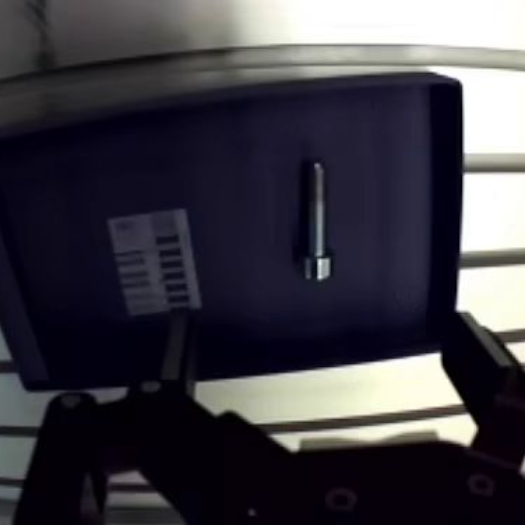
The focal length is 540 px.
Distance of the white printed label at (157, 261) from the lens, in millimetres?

about 244 millimetres

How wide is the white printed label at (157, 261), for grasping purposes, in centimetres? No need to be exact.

about 4 centimetres

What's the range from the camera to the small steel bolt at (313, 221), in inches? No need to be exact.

about 9 inches

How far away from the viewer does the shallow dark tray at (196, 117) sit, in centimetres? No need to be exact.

about 22 centimetres

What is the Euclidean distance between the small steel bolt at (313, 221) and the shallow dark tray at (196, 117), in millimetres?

about 66 millimetres

